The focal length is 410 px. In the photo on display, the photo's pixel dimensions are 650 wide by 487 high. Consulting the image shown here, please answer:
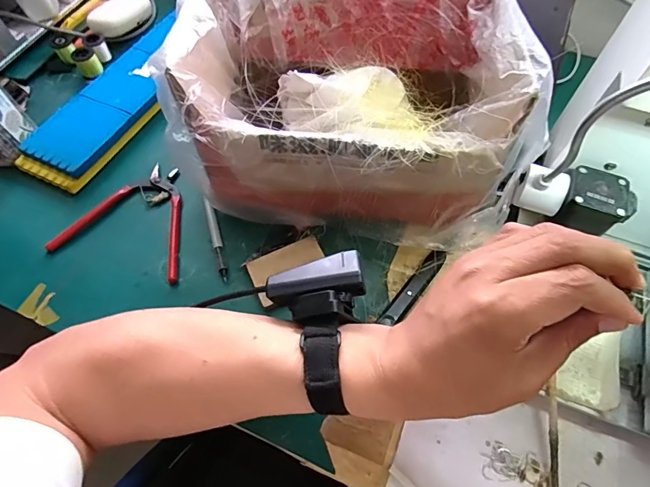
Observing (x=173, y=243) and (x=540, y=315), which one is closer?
(x=540, y=315)

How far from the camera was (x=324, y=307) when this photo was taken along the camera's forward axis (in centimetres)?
27.7

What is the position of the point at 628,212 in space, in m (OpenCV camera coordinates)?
(0.234, -0.024, 0.304)

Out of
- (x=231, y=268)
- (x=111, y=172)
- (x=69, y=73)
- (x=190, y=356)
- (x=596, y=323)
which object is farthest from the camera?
(x=69, y=73)

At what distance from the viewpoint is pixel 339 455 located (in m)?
0.33

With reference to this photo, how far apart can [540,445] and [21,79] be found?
0.69 meters

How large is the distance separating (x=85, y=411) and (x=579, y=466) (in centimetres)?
35.8

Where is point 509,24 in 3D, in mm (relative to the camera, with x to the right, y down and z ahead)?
(150, -178, 315)

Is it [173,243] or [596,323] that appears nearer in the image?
[596,323]

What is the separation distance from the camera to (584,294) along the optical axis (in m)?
0.20

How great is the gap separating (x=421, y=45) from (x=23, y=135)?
438 millimetres

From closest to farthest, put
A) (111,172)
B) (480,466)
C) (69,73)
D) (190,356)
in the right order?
(190,356), (480,466), (111,172), (69,73)

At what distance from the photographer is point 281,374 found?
0.867 ft

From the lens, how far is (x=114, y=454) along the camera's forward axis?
470mm

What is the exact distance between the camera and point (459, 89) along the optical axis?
0.40m

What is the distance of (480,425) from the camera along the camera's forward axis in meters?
0.34

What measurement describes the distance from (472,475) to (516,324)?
180 millimetres

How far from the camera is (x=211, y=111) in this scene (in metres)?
0.33

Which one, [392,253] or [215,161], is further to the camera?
[392,253]

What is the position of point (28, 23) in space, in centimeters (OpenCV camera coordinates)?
(-39.8, -29.7, 54.6)

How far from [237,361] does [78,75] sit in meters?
0.48

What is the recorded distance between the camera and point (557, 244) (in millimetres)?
212

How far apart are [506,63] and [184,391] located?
1.094 ft
